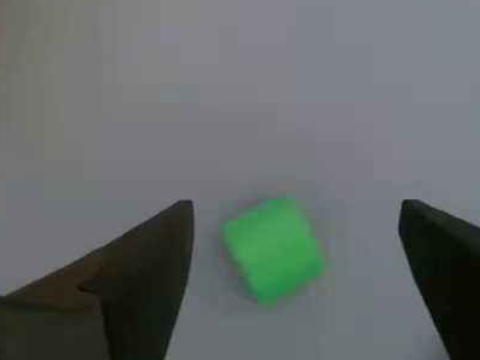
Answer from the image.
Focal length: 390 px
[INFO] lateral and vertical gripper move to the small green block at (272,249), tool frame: Left 0.6cm, down 3.1cm.
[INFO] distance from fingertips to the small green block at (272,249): 4.1cm.
